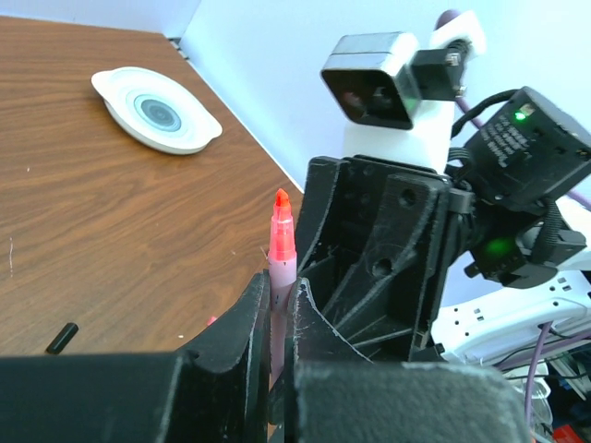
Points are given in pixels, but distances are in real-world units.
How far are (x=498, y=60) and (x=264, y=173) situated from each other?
1.519 feet

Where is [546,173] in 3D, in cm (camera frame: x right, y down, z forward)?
(13.6, -2.9, 19.8)

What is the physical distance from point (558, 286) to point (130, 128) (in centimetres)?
62.8

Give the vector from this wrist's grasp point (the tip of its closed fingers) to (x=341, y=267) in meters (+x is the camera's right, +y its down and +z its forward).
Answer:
(0.031, 0.000, 0.056)

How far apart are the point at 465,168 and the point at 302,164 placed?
637 millimetres

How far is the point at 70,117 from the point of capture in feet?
1.663

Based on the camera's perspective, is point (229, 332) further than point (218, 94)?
No

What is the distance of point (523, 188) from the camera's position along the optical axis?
0.207 metres

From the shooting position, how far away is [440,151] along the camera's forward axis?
175 mm

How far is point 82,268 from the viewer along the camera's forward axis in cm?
40.0

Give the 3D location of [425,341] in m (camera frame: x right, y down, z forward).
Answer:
(0.067, 0.063, 0.193)

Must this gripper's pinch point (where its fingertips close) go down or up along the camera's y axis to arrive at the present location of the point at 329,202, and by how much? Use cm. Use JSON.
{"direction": "up", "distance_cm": 3.6}

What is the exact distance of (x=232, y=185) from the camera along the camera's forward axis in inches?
25.70

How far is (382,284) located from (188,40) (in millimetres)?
902

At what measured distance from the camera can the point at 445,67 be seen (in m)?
0.149

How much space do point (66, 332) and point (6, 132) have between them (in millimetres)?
268

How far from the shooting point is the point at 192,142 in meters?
0.619

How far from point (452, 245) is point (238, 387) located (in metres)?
0.143

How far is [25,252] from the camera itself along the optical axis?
1.219ft

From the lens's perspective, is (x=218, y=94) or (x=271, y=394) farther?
(x=218, y=94)

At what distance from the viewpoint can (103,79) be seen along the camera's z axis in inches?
22.00

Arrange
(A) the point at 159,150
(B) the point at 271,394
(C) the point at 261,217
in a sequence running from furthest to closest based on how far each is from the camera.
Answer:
(C) the point at 261,217, (A) the point at 159,150, (B) the point at 271,394

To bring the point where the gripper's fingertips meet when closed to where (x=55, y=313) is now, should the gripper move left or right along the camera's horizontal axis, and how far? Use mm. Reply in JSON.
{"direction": "left", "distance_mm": 239}

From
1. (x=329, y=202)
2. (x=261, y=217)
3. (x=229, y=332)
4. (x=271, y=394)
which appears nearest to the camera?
(x=229, y=332)

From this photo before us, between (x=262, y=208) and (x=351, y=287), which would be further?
(x=262, y=208)

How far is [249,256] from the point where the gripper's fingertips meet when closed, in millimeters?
436

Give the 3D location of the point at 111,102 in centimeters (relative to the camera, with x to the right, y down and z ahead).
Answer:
(-28.8, -18.4, 54.1)
